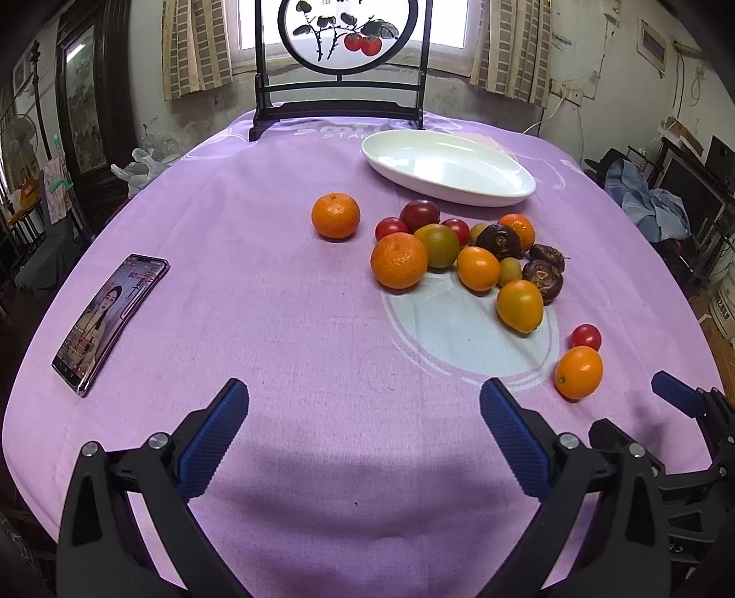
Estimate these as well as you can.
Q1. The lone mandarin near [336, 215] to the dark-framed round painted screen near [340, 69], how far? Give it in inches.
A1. About 17.4 in.

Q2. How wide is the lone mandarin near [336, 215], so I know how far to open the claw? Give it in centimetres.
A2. Looks like 4.5 cm.

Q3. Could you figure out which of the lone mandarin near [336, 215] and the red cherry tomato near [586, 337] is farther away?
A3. The lone mandarin is further away.

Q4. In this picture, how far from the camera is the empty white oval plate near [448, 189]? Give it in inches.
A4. Somewhere near 10.9 in.

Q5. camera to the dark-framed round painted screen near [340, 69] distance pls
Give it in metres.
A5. 0.432 m, roughly.

